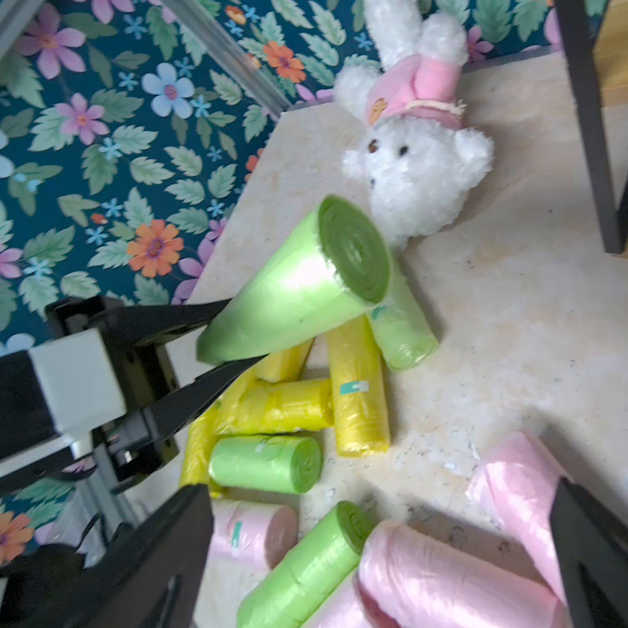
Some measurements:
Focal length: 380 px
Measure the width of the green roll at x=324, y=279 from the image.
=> 41 mm
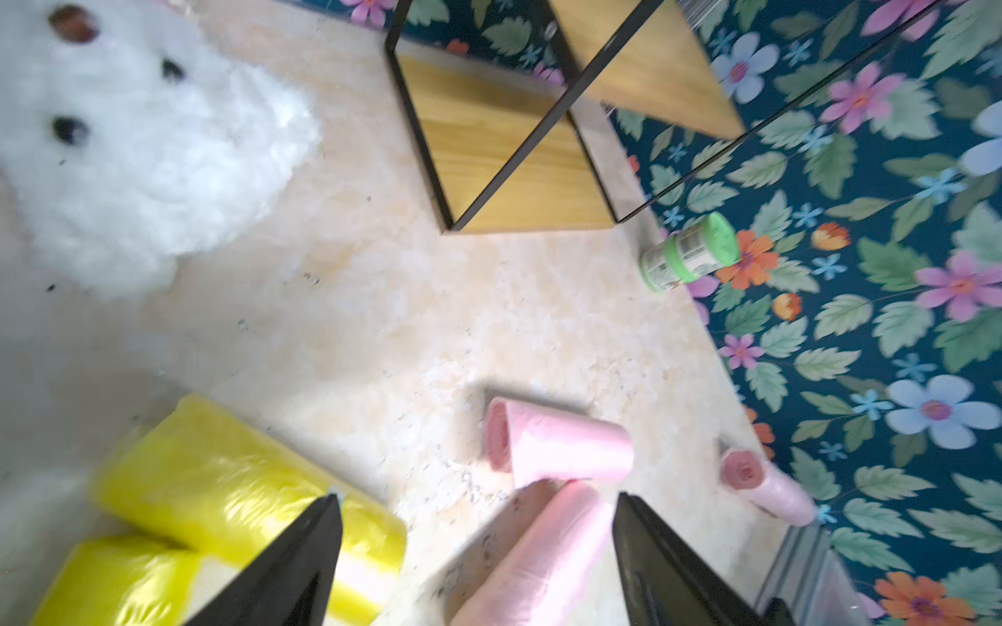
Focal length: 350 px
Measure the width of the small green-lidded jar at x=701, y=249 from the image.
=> 65 mm
